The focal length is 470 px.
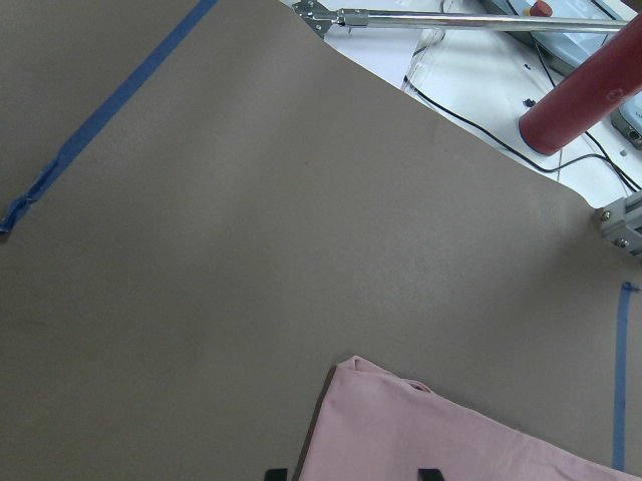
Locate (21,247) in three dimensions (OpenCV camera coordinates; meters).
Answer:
(-0.151, 0.002, 0.234)

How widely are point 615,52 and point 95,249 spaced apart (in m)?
0.517

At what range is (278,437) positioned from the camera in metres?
0.240

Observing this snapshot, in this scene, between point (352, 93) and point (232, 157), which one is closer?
point (232, 157)

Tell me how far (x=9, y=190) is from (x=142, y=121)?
0.084 meters

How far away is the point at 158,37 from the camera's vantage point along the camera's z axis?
0.320m

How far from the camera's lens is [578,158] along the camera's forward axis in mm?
612

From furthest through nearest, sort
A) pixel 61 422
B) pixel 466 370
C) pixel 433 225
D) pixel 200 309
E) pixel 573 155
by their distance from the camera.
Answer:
pixel 573 155 → pixel 433 225 → pixel 466 370 → pixel 200 309 → pixel 61 422

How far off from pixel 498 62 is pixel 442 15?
0.419 ft

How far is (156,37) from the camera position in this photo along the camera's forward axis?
0.319 meters

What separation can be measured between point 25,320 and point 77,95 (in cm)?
13.8

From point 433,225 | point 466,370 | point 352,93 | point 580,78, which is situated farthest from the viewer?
point 580,78

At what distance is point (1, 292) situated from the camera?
0.732 ft

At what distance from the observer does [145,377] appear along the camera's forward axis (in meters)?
0.230

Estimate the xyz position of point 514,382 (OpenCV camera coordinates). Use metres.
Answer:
(0.127, 0.092, 0.307)

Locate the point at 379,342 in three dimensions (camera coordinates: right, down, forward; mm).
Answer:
(35, 60, 284)

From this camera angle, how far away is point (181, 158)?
28.7 centimetres

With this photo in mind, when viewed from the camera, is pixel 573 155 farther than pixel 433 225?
Yes

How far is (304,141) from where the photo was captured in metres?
0.328

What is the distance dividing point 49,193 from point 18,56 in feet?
0.313

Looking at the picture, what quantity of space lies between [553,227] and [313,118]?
0.215m

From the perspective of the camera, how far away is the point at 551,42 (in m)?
0.645

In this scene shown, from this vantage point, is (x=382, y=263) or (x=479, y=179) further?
(x=479, y=179)
